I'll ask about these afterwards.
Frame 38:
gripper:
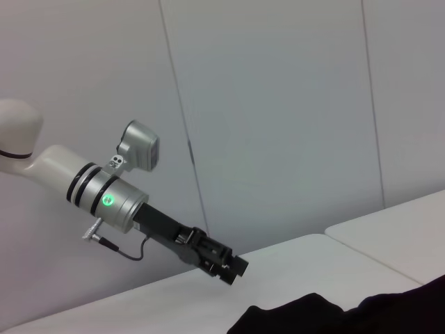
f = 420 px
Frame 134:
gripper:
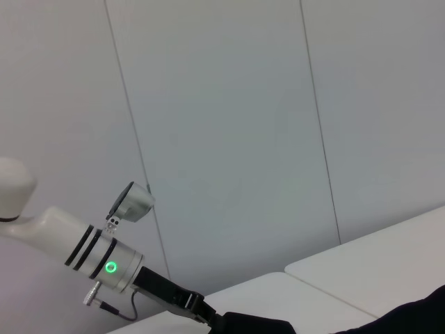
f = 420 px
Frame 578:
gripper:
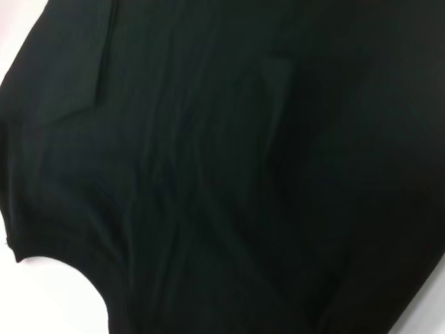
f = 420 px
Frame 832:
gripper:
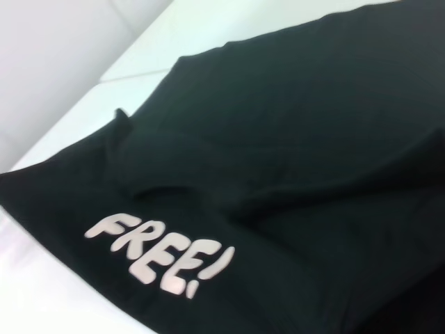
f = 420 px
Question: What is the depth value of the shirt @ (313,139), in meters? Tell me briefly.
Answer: 0.384 m, roughly.

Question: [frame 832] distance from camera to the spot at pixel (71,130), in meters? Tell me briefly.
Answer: 0.798 m from the camera.

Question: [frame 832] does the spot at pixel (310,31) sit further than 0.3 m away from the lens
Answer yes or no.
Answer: Yes.

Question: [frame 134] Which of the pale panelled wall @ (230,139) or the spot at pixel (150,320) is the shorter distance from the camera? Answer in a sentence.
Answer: The spot at pixel (150,320) is closer.

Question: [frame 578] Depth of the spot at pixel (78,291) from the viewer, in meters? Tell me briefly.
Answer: Around 0.326 m.

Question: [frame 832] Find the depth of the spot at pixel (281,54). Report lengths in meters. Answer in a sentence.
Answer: The camera is 0.538 m from the spot at pixel (281,54).

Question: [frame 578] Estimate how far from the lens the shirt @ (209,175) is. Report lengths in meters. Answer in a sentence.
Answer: It's roughly 0.278 m from the lens.

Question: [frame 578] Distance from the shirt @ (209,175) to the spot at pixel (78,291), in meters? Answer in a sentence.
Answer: It's about 0.145 m.

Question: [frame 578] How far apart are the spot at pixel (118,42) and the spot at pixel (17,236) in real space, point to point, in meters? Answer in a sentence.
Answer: I get 0.204 m.

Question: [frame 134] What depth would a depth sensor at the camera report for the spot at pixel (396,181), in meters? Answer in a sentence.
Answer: The depth is 0.992 m.

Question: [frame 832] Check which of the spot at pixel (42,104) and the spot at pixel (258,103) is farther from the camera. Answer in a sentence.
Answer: The farther one is the spot at pixel (42,104).

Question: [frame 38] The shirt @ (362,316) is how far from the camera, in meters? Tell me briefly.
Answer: About 0.518 m.

